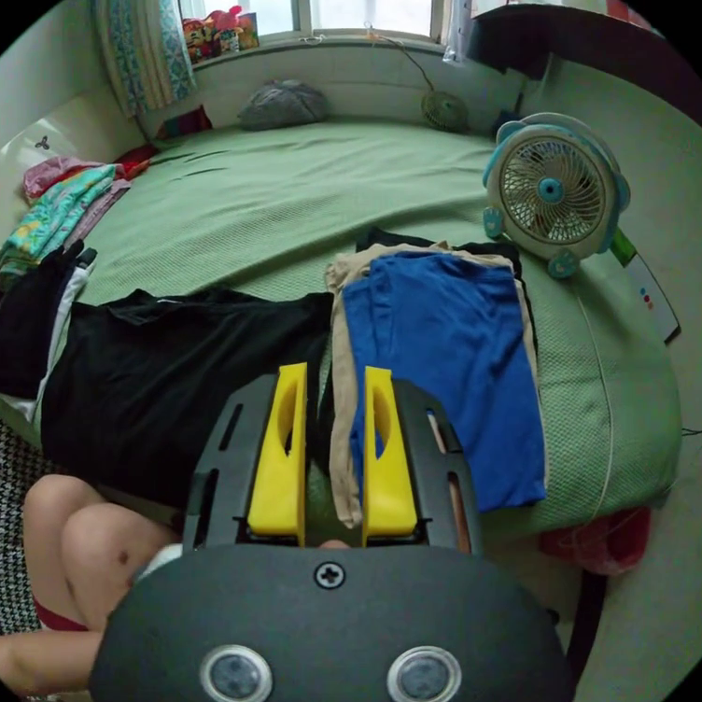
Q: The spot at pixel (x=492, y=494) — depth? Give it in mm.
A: 225mm.
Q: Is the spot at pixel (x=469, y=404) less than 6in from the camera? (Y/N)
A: N.
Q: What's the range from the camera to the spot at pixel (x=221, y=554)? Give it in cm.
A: 4.1cm.
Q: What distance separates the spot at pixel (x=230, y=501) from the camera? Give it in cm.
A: 5.8cm.
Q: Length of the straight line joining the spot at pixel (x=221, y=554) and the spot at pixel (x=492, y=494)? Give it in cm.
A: 27.6cm.
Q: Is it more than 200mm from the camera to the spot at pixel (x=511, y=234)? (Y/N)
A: Y.
